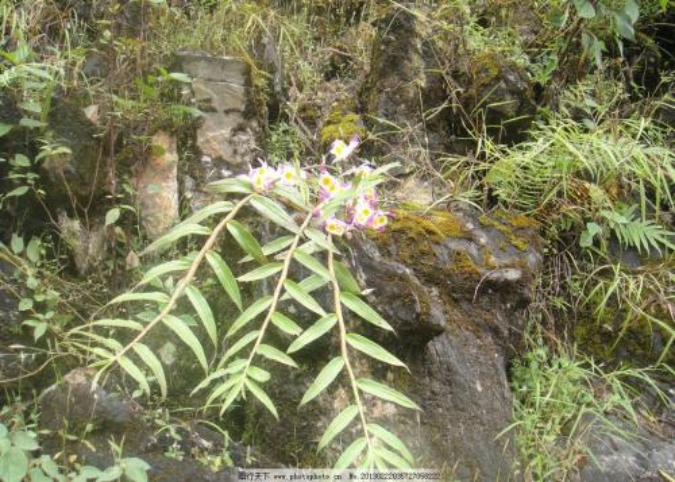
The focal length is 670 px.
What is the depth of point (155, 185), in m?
2.375
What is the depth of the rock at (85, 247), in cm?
223.4
